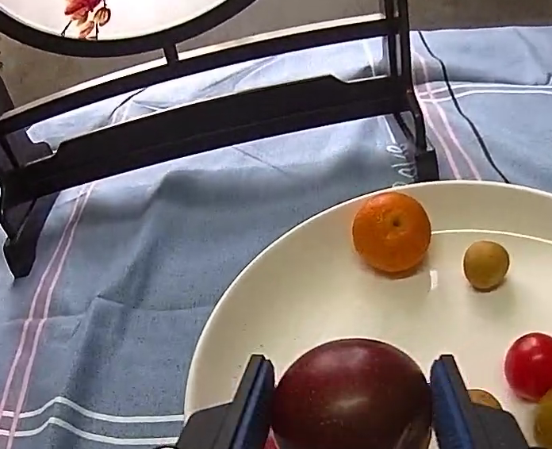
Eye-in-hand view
- Work out how far the spot at pixel [371, 363] is from the dark plum at pixel [353, 414]. In cm, please. Number only.
= 1.3
- Depth of the dark plum at pixel [353, 414] from the viewer in cm? Number only.
= 9.9
- With the spot at pixel [317, 339] as zero, what's the depth of the spot at pixel [487, 124] in cm? Number only.
= 13.8
- Guess how far the spot at pixel [371, 363] is from the lens. In cm, please. Number only.
= 10.7
